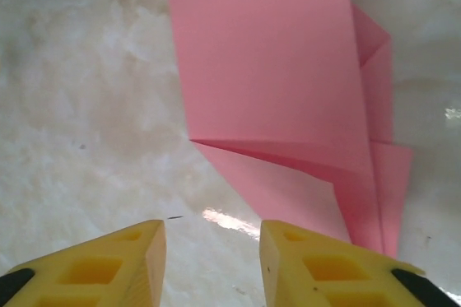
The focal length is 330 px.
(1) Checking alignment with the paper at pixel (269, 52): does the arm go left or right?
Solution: Going by the photo, right.
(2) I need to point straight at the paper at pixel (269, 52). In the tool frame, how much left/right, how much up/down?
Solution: Move 3 centimetres right and 3 centimetres up.
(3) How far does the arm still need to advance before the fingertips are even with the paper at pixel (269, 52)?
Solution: 8 centimetres or so.
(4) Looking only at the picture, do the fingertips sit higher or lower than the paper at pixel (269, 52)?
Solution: In the picture, the fingertips appear lower than the paper at pixel (269, 52).
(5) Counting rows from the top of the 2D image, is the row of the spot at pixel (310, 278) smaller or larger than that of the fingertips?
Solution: The row number is larger for the spot at pixel (310, 278).
